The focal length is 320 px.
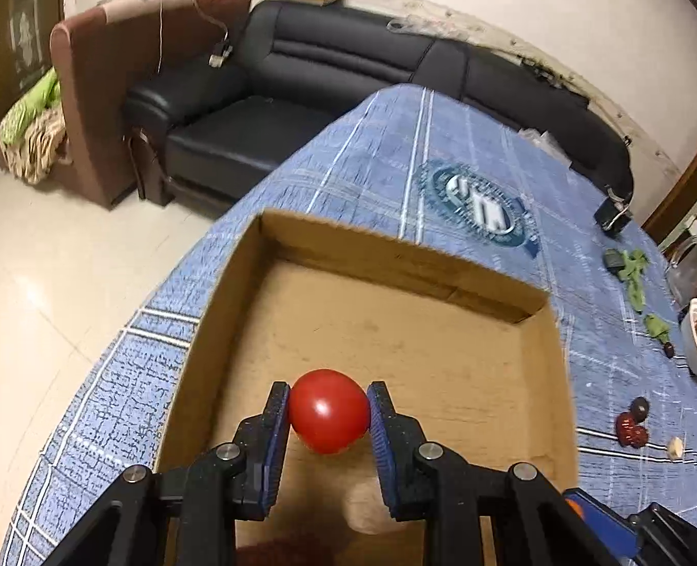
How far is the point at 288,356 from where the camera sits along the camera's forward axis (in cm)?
16.0

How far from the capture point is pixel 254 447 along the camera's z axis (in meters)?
0.076

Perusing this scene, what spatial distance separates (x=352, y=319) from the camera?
0.183m

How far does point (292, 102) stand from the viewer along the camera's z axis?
45.75 inches

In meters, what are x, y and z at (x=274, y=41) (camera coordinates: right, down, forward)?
(-0.298, -1.068, 1.053)

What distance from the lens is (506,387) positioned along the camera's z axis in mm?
185

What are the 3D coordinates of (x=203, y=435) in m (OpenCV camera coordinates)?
(-0.066, 0.070, 0.121)

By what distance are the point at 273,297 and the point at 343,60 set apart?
4.137 ft

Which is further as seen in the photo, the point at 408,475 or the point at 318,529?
the point at 318,529

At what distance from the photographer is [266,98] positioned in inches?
45.88

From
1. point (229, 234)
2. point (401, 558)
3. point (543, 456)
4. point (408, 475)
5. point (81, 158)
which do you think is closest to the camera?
point (408, 475)

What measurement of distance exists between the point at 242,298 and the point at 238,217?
0.275 feet

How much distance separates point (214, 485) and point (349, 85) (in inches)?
51.56

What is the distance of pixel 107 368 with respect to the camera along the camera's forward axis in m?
0.134

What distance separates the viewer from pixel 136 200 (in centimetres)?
121.1

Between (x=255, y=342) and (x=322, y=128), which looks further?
(x=322, y=128)

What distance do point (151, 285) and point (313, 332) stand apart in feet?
3.527

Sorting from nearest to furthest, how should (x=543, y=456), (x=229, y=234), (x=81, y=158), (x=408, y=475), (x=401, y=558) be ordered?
(x=408, y=475) → (x=401, y=558) → (x=543, y=456) → (x=229, y=234) → (x=81, y=158)

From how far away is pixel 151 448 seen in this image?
113mm

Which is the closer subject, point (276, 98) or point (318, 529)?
point (318, 529)

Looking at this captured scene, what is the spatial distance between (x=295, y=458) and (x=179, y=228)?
128.1cm

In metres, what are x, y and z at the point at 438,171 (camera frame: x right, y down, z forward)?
(0.101, -0.126, 0.330)

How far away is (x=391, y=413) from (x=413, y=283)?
11.7 centimetres
